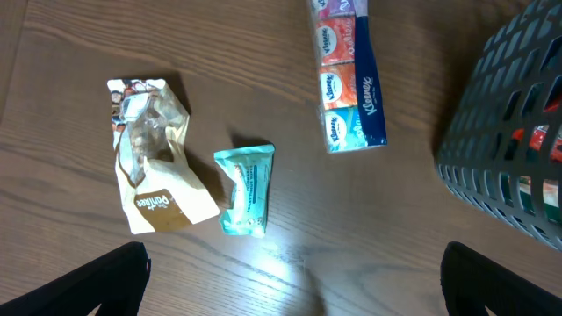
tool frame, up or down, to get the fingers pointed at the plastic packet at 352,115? In the gripper's frame, the vertical direction toward the plastic packet at 352,115 is down.
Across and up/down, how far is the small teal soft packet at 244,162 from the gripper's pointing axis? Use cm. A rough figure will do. It's 5 centimeters left and 10 centimeters down in the gripper's frame.
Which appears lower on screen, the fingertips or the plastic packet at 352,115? In the image, the fingertips appear lower than the plastic packet at 352,115.
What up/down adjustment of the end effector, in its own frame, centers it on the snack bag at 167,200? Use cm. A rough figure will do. The up/down move of the end effector in its own frame that lines it up with the snack bag at 167,200 is 15 centimeters down.
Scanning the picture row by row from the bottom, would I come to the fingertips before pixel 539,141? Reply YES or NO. YES.
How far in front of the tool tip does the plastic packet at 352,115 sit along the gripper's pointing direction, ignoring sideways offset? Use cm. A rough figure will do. Roughly 26 centimeters ahead of the tips.
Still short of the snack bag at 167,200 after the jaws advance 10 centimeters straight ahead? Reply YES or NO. YES
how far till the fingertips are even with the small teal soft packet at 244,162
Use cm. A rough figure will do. About 26 centimeters along the axis.
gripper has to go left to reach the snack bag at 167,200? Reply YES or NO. YES
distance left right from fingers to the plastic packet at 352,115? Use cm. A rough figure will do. Probably 8 centimeters right.
